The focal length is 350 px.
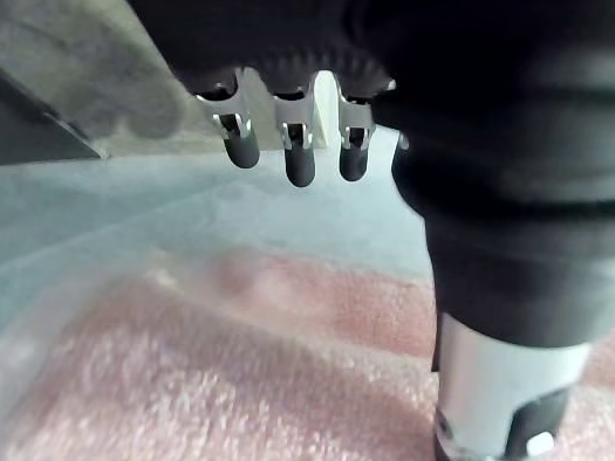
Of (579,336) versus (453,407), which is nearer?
(579,336)

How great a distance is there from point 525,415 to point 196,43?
0.107 m

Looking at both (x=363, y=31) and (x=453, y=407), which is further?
(x=453, y=407)

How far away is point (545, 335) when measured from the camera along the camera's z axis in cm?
6.1

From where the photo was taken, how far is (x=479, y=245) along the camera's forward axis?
5.7cm

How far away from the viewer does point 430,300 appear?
0.143m

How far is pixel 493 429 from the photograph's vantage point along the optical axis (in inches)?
3.12

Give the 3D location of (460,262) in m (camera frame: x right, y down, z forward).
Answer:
(0.028, 0.006, 0.063)

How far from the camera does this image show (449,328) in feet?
0.245

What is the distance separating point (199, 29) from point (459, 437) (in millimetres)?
112

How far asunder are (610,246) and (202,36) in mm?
84

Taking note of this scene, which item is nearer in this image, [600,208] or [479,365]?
[600,208]

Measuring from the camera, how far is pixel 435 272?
71 mm

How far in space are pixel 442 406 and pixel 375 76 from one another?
0.090m

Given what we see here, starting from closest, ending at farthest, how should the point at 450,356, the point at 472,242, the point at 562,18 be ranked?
the point at 562,18 → the point at 472,242 → the point at 450,356

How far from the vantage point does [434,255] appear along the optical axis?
0.227 feet

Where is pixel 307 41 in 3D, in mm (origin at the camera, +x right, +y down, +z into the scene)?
(0, -38, 70)

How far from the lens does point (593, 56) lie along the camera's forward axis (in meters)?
0.039

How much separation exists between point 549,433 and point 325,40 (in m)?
0.099

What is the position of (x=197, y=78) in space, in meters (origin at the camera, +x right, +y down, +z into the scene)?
(-0.027, -0.038, 0.090)

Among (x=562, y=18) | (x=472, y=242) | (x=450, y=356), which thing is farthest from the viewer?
(x=450, y=356)

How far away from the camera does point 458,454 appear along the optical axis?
9.1cm

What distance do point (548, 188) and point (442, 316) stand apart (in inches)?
1.46
